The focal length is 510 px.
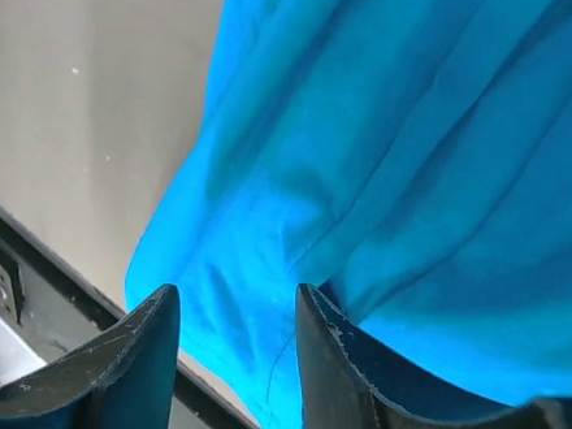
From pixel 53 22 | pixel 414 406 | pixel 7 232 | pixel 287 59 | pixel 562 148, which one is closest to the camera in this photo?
pixel 414 406

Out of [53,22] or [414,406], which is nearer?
[414,406]

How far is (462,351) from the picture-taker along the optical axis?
0.15m

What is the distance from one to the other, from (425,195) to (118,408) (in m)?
0.10

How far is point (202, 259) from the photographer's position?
20.9 cm

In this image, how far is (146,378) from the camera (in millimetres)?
93

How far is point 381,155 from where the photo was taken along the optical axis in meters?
0.15

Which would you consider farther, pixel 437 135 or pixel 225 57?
pixel 225 57

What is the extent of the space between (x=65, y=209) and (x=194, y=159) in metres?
0.14

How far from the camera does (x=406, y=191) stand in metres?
0.15

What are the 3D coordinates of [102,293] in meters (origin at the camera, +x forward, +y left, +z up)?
(0.303, 0.113, -0.048)

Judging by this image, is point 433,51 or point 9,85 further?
point 9,85

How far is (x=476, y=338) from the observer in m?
0.15

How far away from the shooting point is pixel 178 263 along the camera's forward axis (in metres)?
0.21

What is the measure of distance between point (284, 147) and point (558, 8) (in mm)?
81

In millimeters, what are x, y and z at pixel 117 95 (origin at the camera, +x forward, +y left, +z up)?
(203, 68, 48)

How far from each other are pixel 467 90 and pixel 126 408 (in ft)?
0.33

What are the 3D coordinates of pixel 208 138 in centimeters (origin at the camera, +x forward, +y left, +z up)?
(16.9, 2.6, 2.5)

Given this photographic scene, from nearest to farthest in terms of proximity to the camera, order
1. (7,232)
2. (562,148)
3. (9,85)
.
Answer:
1. (562,148)
2. (9,85)
3. (7,232)

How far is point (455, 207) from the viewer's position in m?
0.14

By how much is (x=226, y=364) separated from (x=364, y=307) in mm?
87

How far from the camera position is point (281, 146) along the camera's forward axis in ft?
0.53

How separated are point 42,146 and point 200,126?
125mm
